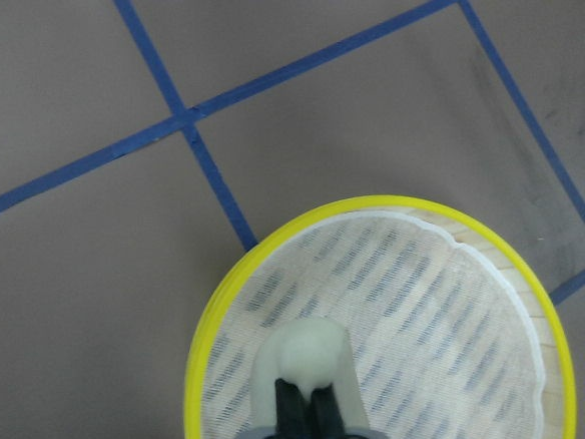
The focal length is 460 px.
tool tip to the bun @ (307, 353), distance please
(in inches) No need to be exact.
1 inch

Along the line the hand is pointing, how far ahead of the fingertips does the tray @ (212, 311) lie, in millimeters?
73 millimeters

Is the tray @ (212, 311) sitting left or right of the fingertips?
left

